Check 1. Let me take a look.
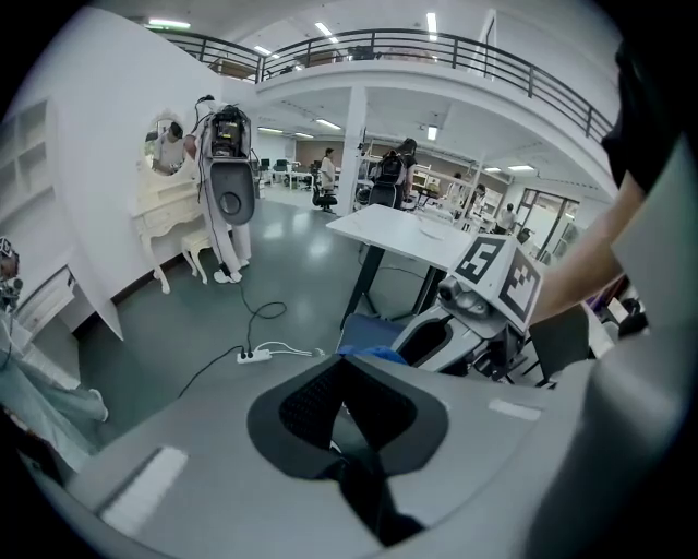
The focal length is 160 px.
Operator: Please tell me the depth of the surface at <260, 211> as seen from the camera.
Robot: I'd say 319.0 cm.
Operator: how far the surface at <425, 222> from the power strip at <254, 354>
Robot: Straight line: 133.2 cm.
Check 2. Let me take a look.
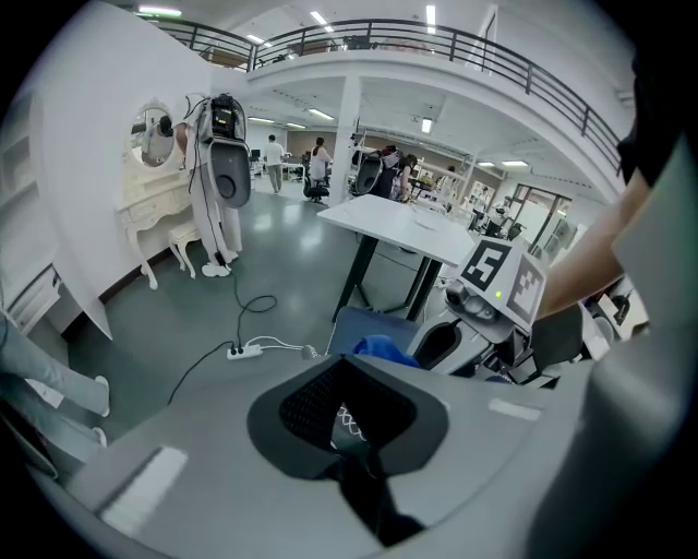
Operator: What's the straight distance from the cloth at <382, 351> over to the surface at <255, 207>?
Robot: That's roughly 347.8 cm.
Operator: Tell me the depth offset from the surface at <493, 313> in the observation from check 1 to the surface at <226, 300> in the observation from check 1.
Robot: 108.7 cm.
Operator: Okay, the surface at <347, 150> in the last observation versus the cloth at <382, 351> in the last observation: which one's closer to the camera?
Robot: The cloth at <382, 351> in the last observation is closest.
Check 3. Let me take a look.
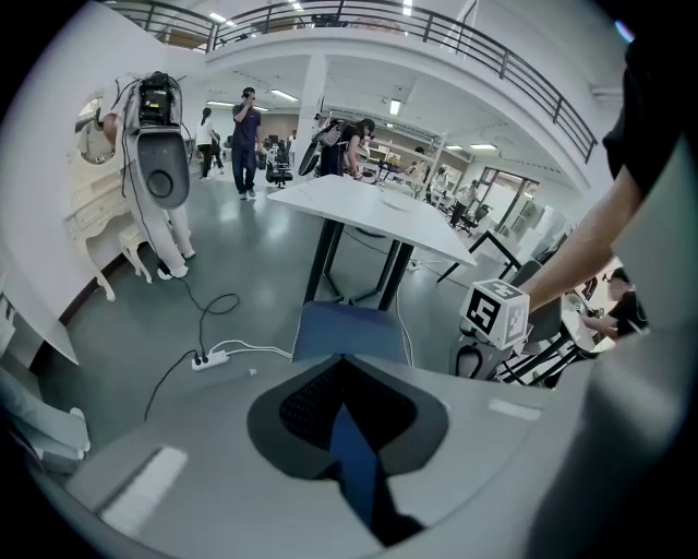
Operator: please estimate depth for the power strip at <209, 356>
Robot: Approximately 68.3 cm.
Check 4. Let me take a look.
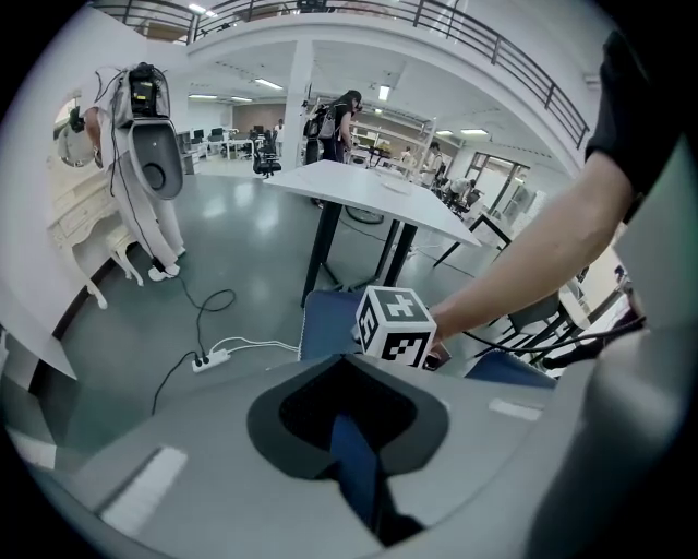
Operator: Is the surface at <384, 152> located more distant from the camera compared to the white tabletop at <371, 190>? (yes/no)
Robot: yes
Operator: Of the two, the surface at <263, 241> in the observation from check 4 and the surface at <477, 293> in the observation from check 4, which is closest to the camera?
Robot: Closer: the surface at <477, 293> in the observation from check 4
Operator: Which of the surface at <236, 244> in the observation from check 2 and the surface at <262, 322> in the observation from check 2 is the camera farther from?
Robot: That would be the surface at <236, 244> in the observation from check 2.
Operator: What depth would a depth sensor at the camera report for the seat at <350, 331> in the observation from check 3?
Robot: Its depth is about 56.2 cm.
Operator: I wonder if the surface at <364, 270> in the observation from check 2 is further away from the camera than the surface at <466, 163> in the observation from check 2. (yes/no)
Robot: no
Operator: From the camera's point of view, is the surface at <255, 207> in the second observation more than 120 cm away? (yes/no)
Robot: yes
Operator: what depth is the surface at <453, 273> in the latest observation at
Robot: Approximately 167.7 cm.
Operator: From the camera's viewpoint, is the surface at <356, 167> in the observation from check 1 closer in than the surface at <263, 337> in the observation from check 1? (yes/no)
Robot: no
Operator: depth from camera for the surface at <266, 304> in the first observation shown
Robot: The depth is 125.8 cm.
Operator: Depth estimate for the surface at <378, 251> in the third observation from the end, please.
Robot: 203.1 cm from the camera.
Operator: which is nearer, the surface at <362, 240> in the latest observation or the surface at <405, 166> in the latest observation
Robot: The surface at <362, 240> in the latest observation, it seems.
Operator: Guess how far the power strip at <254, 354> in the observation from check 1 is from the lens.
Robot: Close to 87.9 cm.
